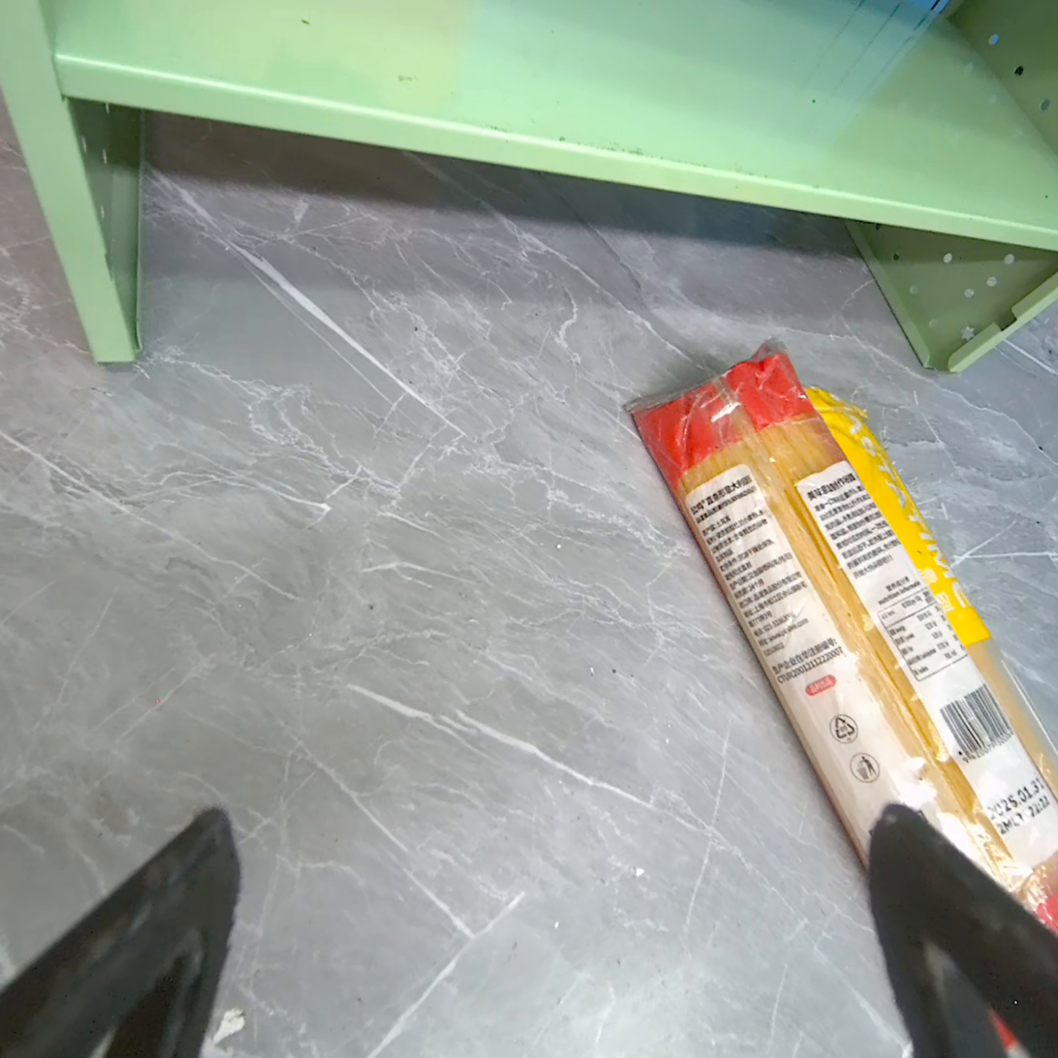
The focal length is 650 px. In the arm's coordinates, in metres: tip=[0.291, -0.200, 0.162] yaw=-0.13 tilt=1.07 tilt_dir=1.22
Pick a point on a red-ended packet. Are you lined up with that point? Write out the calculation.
Red-ended packet: at (900, 700)
Spot straight below the gripper: (374, 885)
Error right in the image ≈ 0.201 m
Error up in the image ≈ 0.062 m
Image right, in the arm's axes = (cos(yaw), sin(yaw)) = (cos(-0.13), sin(-0.13)) = (0.992, -0.130)
Image up, in the arm's axes = (-sin(yaw), cos(yaw)) = (0.130, 0.992)
Move = error right × image right + error up × image up = 0.201 × (0.992, -0.130) + 0.062 × (0.130, 0.992) = (0.207, 0.035) m
New position = tip + move = (0.291, -0.200) + (0.207, 0.035) = (0.498, -0.165) m
Distance to move = √(0.207² + 0.035²) = 0.210 m
Lined up (within 0.02 m)? 0.210 ≥ 0.02, so no
